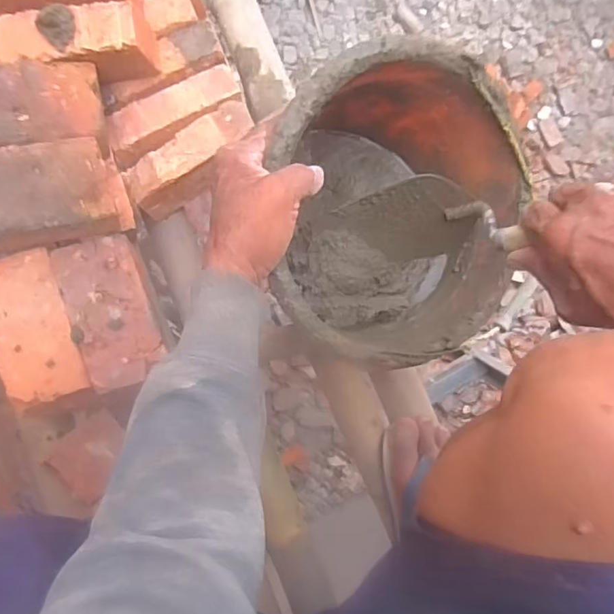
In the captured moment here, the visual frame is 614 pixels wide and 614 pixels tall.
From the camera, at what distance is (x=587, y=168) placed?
259.5 cm

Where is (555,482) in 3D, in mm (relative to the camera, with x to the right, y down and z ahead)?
(101, 73, 202)

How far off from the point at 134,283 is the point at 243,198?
0.692 ft

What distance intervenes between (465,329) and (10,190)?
443 millimetres

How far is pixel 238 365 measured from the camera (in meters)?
0.337

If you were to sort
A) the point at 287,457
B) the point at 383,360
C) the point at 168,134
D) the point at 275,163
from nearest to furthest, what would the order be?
1. the point at 275,163
2. the point at 383,360
3. the point at 168,134
4. the point at 287,457

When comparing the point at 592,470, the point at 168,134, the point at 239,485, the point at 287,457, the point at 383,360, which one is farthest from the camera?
the point at 287,457

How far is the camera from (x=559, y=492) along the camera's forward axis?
0.201m

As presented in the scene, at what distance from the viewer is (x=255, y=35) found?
2.216ft

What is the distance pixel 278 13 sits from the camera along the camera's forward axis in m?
2.499

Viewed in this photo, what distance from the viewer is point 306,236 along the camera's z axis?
47.3 cm

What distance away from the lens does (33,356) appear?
48.6 cm

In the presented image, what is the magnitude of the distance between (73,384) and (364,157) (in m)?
0.380

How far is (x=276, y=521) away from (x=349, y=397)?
0.176m

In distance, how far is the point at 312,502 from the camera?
228.9 cm

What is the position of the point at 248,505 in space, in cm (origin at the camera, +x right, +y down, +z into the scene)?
(-3.7, 12.5, 30.1)

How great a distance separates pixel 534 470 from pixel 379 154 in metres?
0.420

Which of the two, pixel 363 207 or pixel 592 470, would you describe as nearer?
pixel 592 470

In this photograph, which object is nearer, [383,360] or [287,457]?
[383,360]

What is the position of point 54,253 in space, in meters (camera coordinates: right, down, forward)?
(-0.253, -0.050, 0.513)

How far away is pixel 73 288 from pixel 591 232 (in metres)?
0.447

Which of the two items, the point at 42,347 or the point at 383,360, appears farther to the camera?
the point at 42,347

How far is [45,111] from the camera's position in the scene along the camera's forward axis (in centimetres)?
50.5
